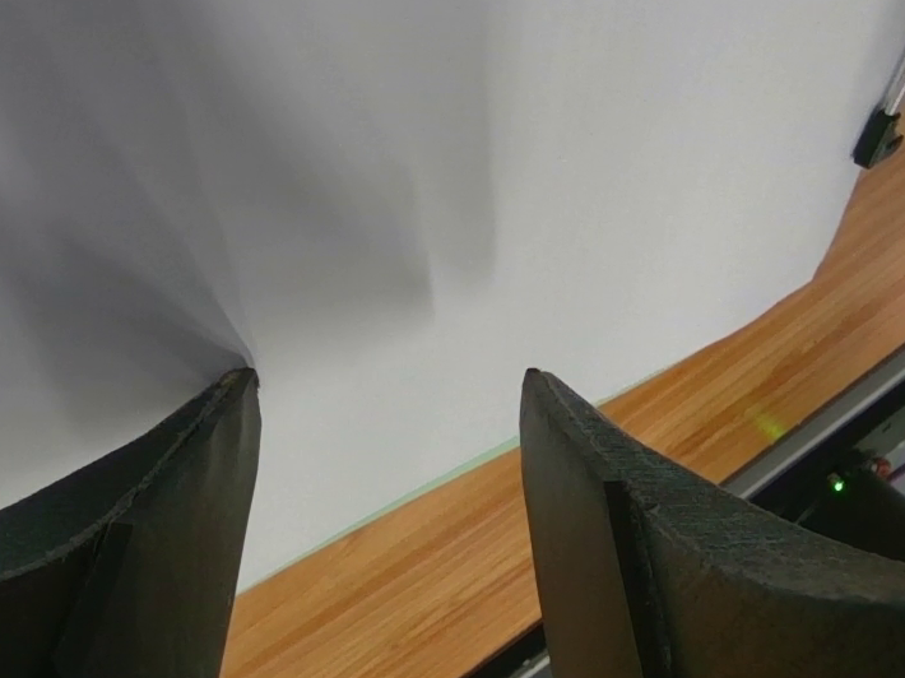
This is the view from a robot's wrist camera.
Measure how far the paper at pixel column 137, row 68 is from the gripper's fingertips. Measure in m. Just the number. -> 0.072
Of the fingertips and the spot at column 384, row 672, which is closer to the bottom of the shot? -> the spot at column 384, row 672
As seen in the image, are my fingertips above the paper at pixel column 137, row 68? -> no
